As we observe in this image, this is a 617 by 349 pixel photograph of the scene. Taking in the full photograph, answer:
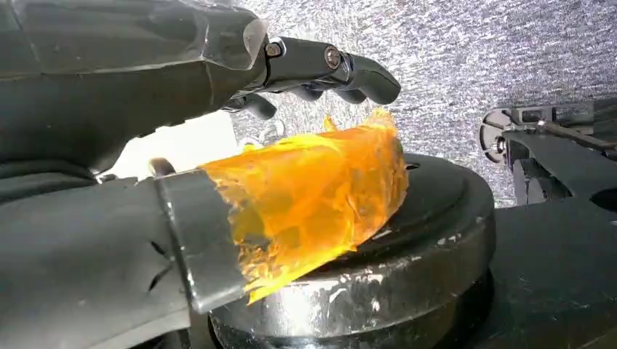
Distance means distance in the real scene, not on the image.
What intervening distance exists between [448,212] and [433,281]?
18 mm

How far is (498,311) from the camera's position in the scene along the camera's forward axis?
83 mm

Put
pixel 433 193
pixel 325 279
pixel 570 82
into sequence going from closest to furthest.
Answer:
pixel 325 279 → pixel 433 193 → pixel 570 82

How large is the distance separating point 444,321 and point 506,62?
0.556 m

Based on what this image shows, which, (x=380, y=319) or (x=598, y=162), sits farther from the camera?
(x=598, y=162)

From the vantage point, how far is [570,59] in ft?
1.433

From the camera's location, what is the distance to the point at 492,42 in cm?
51.1

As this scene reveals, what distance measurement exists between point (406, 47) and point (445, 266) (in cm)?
65.1

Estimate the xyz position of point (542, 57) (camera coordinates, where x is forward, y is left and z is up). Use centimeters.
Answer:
(46.2, -34.7, 17.6)

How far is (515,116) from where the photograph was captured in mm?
482

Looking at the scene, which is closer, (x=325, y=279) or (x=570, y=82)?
(x=325, y=279)

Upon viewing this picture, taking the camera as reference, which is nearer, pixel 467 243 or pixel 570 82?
pixel 467 243

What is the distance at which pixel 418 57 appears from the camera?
61.5 centimetres

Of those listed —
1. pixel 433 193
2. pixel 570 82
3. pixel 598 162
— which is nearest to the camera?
pixel 433 193

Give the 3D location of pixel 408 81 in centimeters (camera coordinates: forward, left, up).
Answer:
(64.4, -20.6, 19.4)

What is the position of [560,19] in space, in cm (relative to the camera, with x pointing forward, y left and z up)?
(43.9, -35.5, 22.0)

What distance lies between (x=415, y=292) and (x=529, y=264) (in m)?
0.063

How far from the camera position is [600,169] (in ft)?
0.646

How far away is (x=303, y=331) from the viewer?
0.065 metres

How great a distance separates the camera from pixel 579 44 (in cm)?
42.7

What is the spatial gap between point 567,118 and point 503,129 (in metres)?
0.088

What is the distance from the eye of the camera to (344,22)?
723 mm

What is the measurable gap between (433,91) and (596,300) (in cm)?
58.4
